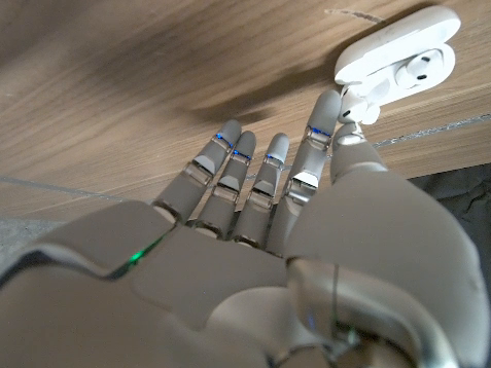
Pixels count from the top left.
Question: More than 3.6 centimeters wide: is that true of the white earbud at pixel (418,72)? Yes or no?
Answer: No

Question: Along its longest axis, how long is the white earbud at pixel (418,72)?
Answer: My estimate is 2.8 centimeters.

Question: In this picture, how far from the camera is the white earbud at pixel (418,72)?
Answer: 12.9 centimeters.

